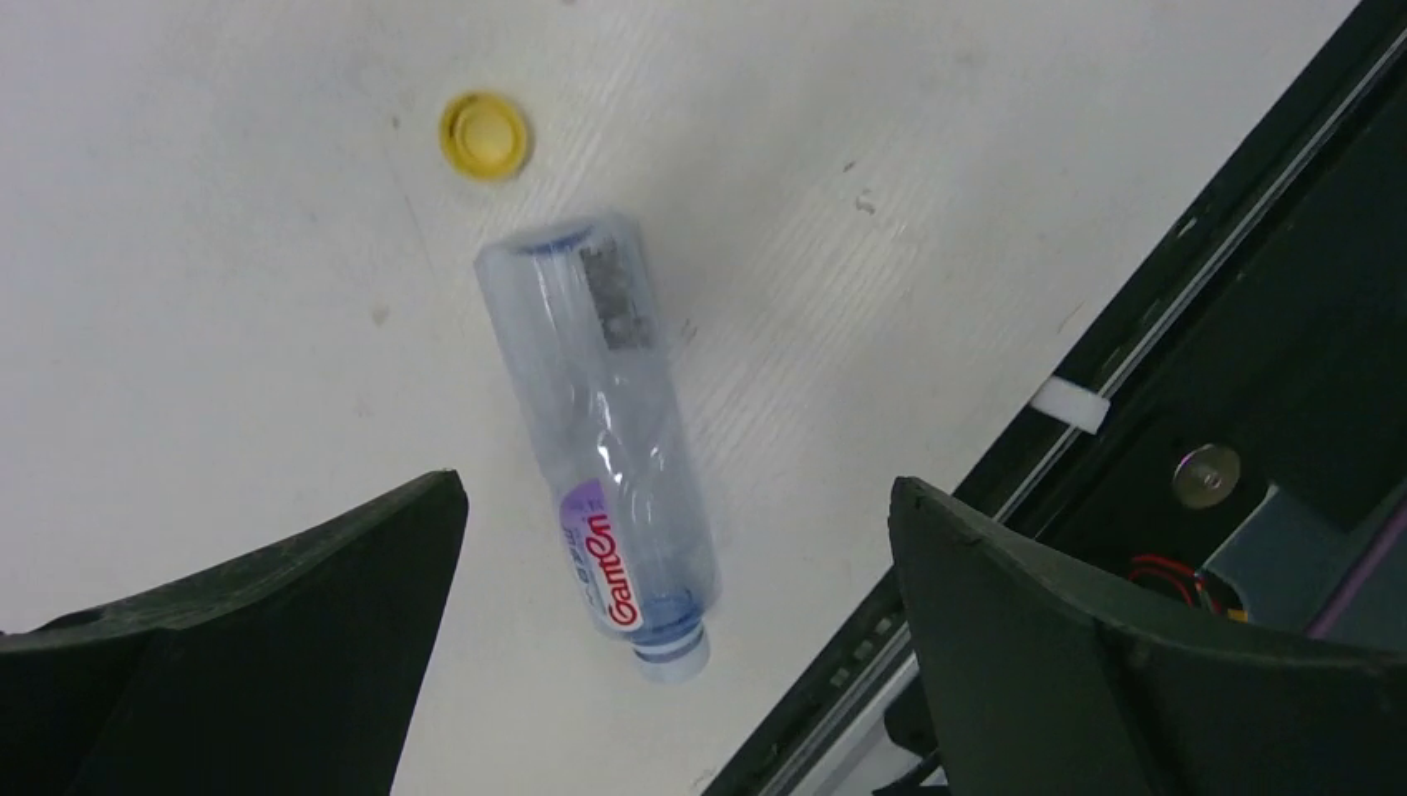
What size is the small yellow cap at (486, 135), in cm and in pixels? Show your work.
Actual span: about 3.2 cm
Edge pixels: (440, 135), (530, 135)
Apparent span = 530 - 440 = 90 px
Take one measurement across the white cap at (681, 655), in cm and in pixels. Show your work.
Actual span: about 3.3 cm
Edge pixels: (641, 670), (709, 646)
Apparent span = sqrt((709 - 641)^2 + (670 - 646)^2) = 72 px
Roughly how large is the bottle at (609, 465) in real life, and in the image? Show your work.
Actual span: about 20.4 cm
Edge pixels: (550, 227), (664, 681)
Apparent span = sqrt((664 - 550)^2 + (681 - 227)^2) = 468 px
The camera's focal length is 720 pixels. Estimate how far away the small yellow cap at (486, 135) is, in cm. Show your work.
Distance from the camera = focal length * actual span / apparent span = 720 * 3.2 / 90 = 25.6 cm
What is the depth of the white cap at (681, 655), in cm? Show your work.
Distance from the camera = focal length * actual span / apparent span = 720 * 3.3 / 72 = 33.0 cm
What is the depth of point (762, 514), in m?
0.32
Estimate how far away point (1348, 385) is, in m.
0.30
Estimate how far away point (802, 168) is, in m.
0.27
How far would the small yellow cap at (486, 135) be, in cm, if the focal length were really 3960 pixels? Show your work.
Distance from the camera = focal length * actual span / apparent span = 3960 * 3.2 / 90 = 140.8 cm
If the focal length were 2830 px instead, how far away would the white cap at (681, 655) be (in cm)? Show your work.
Distance from the camera = focal length * actual span / apparent span = 2830 * 3.3 / 72 = 129.7 cm
